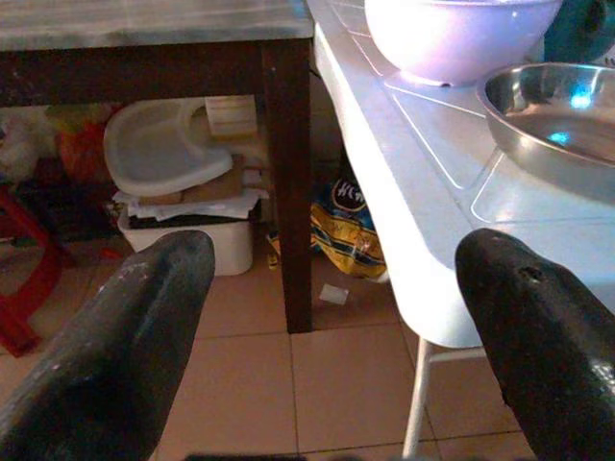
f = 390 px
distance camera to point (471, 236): 4 inches
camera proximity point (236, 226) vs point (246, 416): point (246, 416)
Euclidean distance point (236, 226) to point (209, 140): 10 inches
